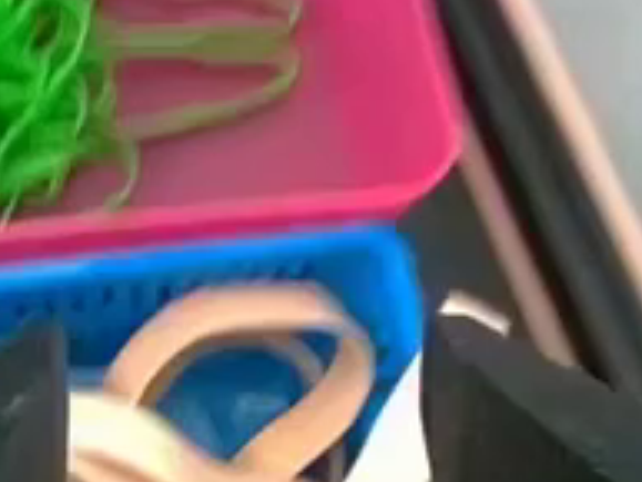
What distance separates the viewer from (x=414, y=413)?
0.786ft

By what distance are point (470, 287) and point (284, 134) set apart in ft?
0.23

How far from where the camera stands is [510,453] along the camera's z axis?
89 millimetres

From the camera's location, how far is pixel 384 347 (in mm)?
263

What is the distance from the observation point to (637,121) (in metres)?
1.30

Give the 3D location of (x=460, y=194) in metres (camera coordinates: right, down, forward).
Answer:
(0.039, -0.014, 0.335)

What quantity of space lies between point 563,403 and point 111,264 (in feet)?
0.55

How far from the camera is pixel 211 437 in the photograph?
289 mm

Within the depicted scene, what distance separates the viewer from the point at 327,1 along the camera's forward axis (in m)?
0.33

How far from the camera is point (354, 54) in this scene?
0.31 meters

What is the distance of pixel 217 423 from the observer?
0.29 m

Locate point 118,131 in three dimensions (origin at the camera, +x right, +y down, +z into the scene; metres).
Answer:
(-0.059, -0.032, 0.309)

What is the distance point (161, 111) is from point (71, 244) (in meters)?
0.09

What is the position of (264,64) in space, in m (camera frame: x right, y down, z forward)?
(-0.018, -0.053, 0.329)

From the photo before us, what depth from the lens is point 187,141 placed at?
31.7cm
